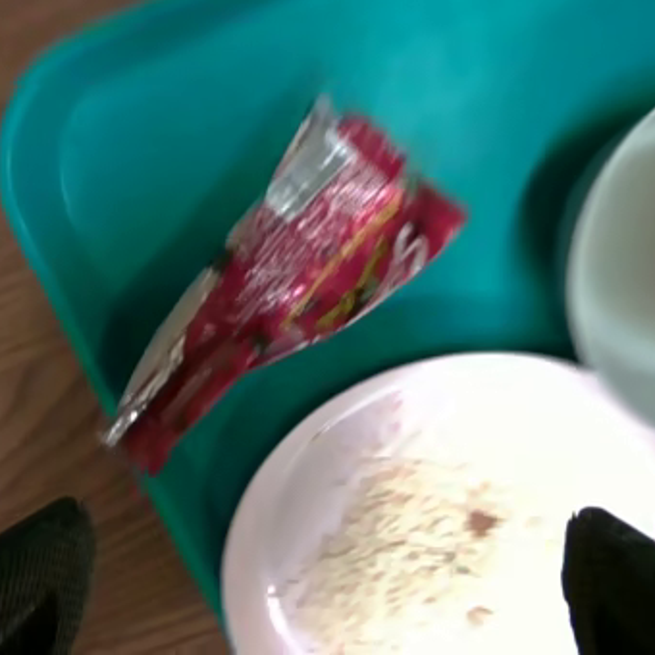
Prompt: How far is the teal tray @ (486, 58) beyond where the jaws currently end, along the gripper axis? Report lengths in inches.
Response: 6 in ahead.

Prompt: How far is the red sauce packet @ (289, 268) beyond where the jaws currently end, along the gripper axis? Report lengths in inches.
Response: 5 in ahead.

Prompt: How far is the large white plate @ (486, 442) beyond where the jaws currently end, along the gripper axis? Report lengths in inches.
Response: 5 in ahead.

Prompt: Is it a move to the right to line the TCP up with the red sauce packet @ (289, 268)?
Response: No

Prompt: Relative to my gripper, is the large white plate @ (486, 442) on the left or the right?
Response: Hmm, right.

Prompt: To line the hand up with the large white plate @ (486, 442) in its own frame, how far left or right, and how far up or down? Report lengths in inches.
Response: Go 2 in right and 3 in down.

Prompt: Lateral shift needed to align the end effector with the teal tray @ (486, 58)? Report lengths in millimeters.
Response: I'd say 53 mm right.

